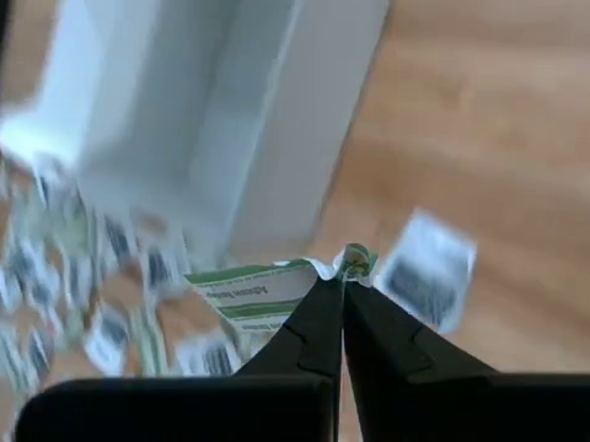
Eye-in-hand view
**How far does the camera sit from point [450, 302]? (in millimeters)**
Point [450, 302] sits about 195 millimeters away.

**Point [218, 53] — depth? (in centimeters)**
Depth: 29.3 centimeters.

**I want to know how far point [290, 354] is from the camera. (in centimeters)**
Somewhere near 6.3 centimeters.

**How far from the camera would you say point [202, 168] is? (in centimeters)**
Looks like 30.1 centimeters.

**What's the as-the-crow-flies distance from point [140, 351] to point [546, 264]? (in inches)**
About 11.7 inches.

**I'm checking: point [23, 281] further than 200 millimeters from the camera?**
Yes

